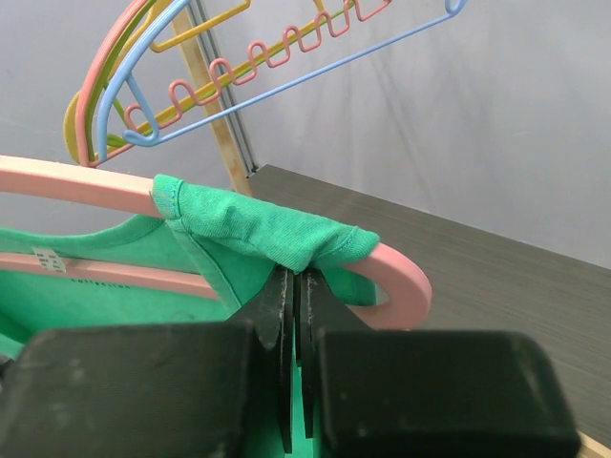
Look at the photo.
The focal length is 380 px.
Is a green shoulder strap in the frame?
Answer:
Yes
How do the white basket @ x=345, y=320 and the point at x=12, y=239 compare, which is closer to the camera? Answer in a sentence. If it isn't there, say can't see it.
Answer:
can't see it
